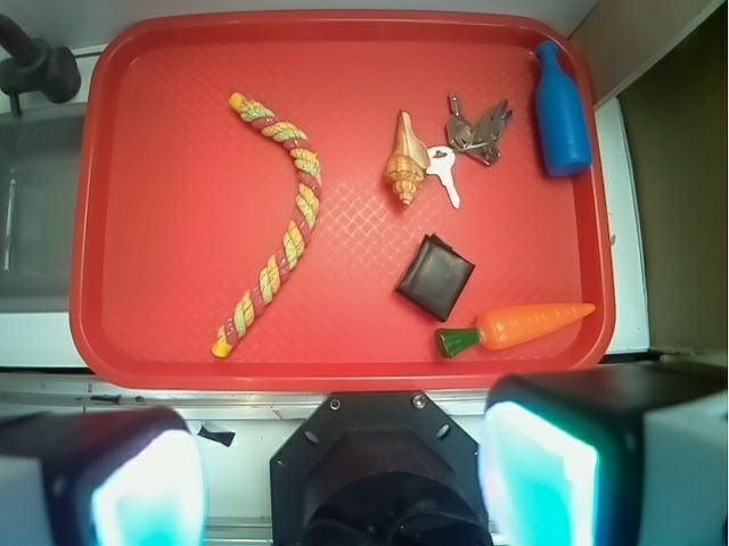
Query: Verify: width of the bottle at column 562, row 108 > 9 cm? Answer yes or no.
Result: no
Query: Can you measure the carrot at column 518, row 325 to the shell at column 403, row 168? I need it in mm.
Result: 137 mm
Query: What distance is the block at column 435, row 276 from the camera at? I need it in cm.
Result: 26.7 cm
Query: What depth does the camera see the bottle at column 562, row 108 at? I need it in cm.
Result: 28.2 cm
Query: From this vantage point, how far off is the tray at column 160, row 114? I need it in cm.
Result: 29.8 cm
